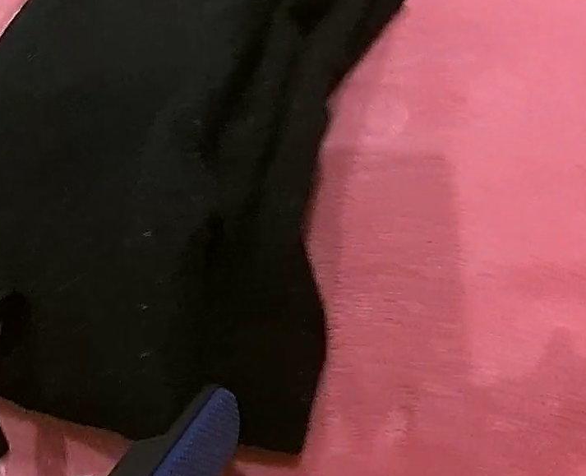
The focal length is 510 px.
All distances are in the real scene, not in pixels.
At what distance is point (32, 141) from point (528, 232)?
7.49 inches

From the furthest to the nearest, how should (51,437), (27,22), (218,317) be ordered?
(27,22), (51,437), (218,317)

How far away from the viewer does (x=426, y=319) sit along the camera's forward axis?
154 mm

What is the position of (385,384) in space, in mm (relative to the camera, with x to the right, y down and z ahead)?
(27, 45, 149)

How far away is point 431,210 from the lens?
0.17 meters

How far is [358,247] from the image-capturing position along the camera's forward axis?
16.8 cm

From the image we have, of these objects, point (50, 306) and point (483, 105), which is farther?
point (483, 105)

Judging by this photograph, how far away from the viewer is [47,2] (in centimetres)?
23.1

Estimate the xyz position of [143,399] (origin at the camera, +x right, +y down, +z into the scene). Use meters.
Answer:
(-0.043, 0.043, 0.131)

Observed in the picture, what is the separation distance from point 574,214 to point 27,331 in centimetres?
19.0

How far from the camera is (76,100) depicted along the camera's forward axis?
0.605 ft

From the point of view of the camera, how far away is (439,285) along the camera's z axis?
157 millimetres

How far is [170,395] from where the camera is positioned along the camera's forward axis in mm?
130

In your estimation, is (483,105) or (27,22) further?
(27,22)

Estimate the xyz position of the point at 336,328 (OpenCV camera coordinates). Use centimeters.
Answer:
(1.3, 2.8, 15.9)

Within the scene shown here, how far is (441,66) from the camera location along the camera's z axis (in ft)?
0.66

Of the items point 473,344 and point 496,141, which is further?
point 496,141

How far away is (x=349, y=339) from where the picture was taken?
157 millimetres

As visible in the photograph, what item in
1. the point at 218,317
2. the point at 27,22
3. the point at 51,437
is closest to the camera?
the point at 218,317

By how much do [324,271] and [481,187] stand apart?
0.204ft

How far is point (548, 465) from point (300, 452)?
75 mm

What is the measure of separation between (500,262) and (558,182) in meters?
0.04

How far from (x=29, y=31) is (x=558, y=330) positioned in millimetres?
272
